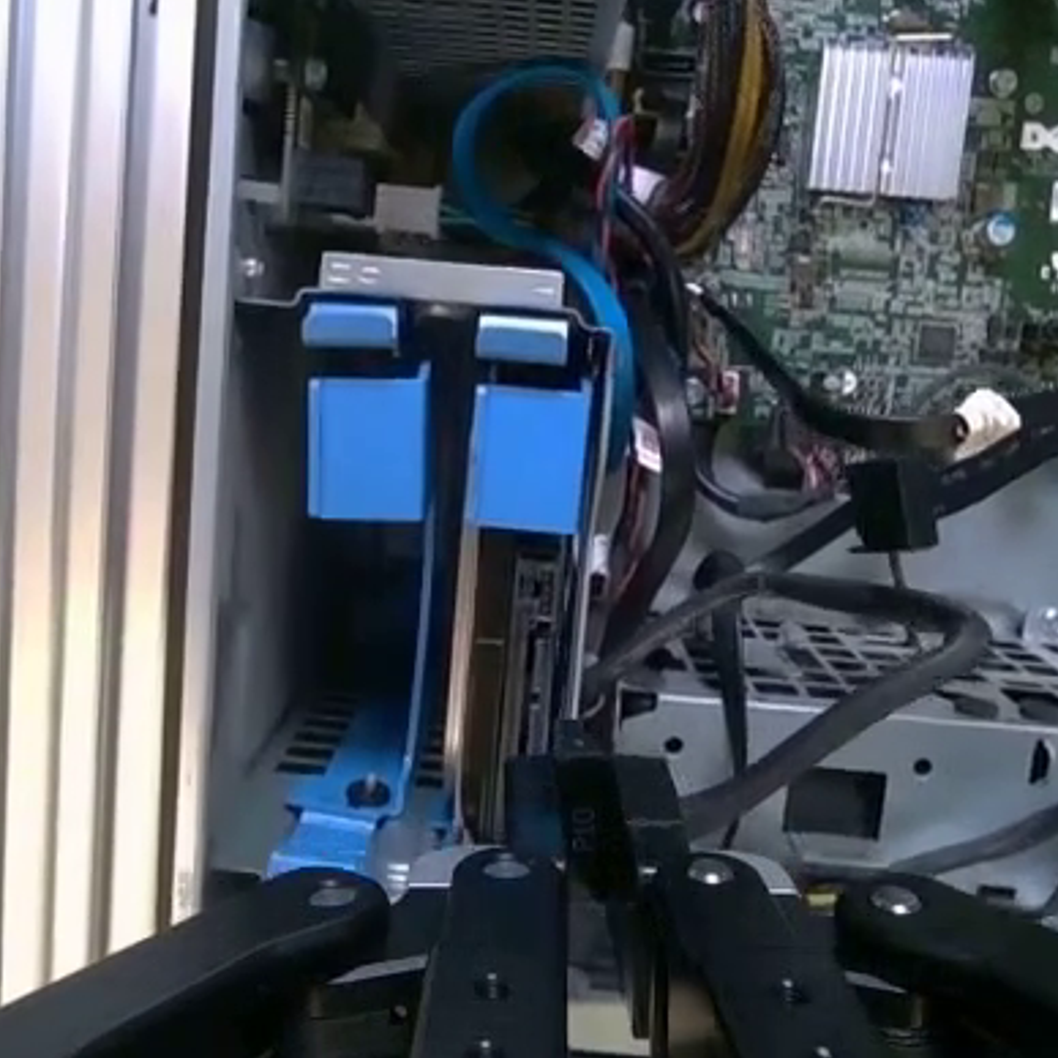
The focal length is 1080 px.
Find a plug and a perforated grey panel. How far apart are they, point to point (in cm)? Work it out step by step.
Plug: at (882, 505), depth ~ 15.8 cm
Perforated grey panel: at (906, 748), depth ~ 26.1 cm
Gap across the image ~ 7.6 cm
Depth gap = 26.1 - 15.8 = 10.3 cm
Straight-line distance = sqrt(gap across the image**2 + depth gap**2) = sqrt(7.6**2 + 10.3**2) = 12.8 cm
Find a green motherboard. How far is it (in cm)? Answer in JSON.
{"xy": [1043, 132], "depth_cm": 31.5}
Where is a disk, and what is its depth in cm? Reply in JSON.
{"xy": [524, 647], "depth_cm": 20.7}
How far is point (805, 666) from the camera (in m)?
0.290
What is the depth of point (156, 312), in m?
0.352
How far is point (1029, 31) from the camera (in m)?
0.312
